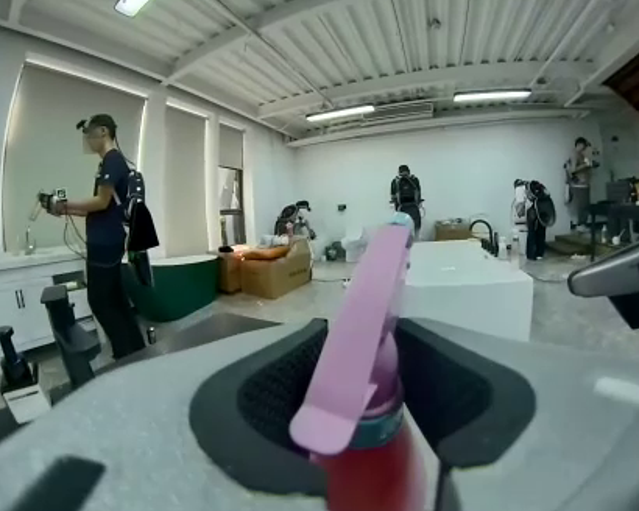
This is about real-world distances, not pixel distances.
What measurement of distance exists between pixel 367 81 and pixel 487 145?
2.652 metres

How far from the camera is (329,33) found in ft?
5.964

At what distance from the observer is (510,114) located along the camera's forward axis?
287.6cm

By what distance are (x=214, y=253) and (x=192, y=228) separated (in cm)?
56.1

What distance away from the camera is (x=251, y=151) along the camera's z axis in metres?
4.055

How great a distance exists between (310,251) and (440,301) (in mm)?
2274

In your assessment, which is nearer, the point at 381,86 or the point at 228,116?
the point at 381,86

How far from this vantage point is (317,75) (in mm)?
2711

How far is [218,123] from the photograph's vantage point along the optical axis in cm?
337.8

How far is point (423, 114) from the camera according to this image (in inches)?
130.69

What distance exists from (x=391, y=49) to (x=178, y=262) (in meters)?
3.470

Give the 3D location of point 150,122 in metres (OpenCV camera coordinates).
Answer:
(-2.198, -1.528, 2.406)

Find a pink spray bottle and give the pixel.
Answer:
(371, 436)

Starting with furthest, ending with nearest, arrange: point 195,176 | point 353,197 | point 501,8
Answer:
point 353,197
point 195,176
point 501,8

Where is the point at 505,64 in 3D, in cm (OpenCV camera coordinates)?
(243.5, -247.9, 185.1)

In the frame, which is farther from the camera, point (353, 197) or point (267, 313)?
point (353, 197)

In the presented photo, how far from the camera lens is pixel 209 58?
194.0cm

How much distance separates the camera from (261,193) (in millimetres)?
4362
